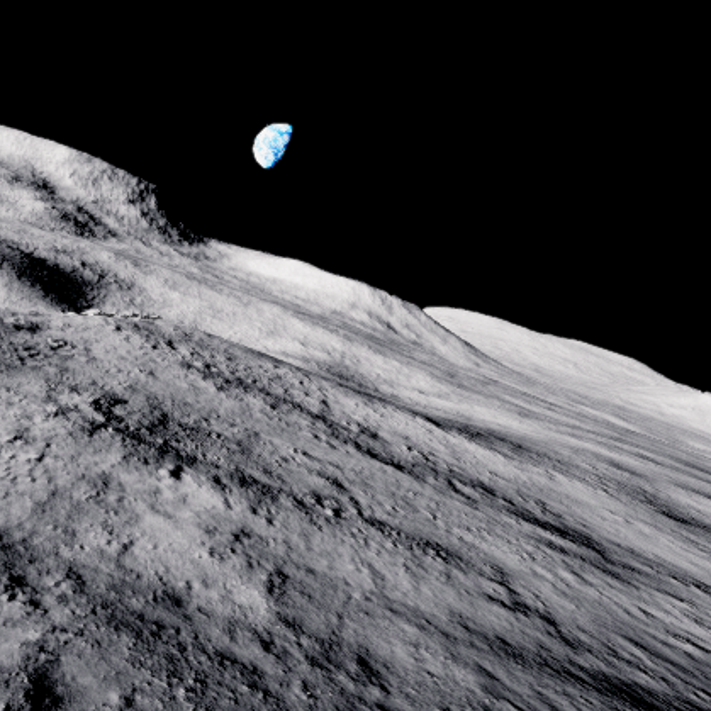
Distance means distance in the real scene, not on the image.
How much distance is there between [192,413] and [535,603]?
17927 mm

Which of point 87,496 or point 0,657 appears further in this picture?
point 87,496

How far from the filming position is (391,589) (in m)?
14.4

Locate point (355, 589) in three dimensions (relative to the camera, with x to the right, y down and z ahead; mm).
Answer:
(-48, 5945, 13728)

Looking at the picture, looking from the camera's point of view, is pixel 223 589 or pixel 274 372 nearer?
pixel 223 589

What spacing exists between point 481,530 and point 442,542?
3818mm

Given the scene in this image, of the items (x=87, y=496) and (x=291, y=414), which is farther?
(x=291, y=414)

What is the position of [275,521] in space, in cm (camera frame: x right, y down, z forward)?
(-249, 513, 1644)

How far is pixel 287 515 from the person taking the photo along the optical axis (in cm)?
1731

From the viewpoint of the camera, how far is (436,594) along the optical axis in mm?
15016

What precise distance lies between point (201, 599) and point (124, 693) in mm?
3685

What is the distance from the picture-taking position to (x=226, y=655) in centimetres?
912

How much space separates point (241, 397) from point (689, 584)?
25184 mm

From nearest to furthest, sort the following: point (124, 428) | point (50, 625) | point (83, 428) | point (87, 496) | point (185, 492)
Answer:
point (50, 625) → point (87, 496) → point (185, 492) → point (83, 428) → point (124, 428)

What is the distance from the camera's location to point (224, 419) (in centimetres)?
2802

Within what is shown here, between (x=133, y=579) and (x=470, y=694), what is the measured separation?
701 centimetres

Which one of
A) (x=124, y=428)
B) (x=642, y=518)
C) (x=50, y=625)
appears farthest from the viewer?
(x=642, y=518)

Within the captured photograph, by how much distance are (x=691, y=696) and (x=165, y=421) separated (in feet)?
66.9

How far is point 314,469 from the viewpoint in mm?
24171

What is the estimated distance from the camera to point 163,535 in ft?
43.3

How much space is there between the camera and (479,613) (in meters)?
14.7

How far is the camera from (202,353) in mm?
45377

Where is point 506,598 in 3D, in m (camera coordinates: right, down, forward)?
(4.39, 7.20, 16.41)
